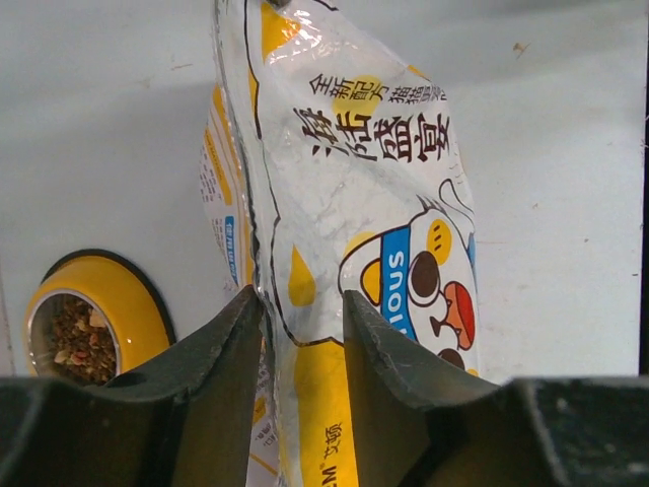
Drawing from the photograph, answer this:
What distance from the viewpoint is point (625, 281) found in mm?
337

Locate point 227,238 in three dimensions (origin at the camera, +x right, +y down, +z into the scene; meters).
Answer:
(-0.046, -0.002, 0.202)

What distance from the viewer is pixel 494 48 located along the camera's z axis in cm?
34.2

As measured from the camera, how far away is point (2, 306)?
0.573 metres

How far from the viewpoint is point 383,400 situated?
0.074 m

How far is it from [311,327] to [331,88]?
0.094 metres

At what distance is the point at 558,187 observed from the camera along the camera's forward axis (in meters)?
0.342

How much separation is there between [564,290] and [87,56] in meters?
0.522

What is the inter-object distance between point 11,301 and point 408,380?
654 mm

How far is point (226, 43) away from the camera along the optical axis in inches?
5.41

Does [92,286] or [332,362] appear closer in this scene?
[332,362]

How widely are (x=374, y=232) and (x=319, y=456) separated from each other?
91 mm

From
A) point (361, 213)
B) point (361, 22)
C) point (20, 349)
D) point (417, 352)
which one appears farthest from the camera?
point (20, 349)

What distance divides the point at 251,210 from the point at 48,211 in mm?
480

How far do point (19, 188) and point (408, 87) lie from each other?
1.735 feet

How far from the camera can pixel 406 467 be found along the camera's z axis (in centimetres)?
6.3

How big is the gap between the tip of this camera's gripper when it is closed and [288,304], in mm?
11

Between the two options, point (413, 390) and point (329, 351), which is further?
point (329, 351)

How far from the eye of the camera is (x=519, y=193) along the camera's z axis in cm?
35.0

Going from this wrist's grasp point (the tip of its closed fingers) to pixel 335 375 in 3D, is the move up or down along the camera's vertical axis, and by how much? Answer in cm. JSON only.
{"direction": "down", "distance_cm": 3.3}

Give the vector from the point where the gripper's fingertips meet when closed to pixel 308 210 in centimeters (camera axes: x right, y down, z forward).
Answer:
(0.3, -3.0, 1.4)

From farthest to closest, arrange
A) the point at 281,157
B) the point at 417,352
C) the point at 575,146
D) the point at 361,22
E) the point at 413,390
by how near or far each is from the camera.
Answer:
the point at 361,22 > the point at 575,146 > the point at 281,157 > the point at 417,352 > the point at 413,390

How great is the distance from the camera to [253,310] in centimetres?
12.7

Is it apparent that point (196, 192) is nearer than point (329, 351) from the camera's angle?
No

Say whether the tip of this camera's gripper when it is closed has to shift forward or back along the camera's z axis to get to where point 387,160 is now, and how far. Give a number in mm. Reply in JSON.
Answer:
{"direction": "forward", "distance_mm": 58}

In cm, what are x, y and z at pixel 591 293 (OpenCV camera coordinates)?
(20.6, 3.9, 34.5)

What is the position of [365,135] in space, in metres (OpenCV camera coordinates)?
(0.018, -0.047, 0.193)
